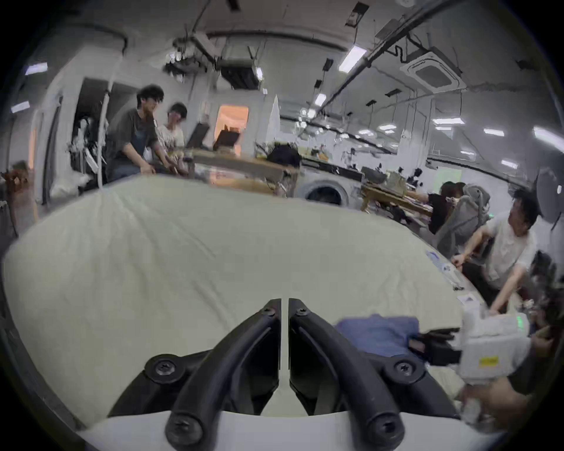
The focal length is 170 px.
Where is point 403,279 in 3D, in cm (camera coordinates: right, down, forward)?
(38.1, 16.7, 42.2)

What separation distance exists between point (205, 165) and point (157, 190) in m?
0.63

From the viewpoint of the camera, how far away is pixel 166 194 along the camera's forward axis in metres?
0.61

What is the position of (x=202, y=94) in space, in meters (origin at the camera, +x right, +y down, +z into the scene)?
(-2.682, -4.414, 4.074)

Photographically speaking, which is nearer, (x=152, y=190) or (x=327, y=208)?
(x=152, y=190)

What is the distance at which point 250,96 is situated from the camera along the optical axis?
4.73 m

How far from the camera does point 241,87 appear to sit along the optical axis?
14.929ft

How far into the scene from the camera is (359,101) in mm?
6267

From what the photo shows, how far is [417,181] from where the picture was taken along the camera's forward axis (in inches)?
123.77

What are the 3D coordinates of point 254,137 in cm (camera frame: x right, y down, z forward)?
(-99.7, -318.5, 543.8)

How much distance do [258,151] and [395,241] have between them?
1.29 m

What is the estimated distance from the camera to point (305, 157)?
1.28m

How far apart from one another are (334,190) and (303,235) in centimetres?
98.1

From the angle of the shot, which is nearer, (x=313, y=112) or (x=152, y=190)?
(x=152, y=190)

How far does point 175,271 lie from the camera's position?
0.901 ft

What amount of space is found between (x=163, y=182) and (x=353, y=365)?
1.05m

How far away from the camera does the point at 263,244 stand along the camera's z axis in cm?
44.6

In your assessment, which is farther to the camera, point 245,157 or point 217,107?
point 217,107

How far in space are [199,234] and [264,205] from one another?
397 mm

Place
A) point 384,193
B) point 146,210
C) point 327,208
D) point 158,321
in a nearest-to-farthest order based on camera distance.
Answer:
1. point 158,321
2. point 146,210
3. point 327,208
4. point 384,193

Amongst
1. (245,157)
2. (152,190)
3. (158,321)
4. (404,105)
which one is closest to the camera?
(158,321)

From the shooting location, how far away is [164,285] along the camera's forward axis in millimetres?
238

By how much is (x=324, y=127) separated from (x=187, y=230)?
27.917ft
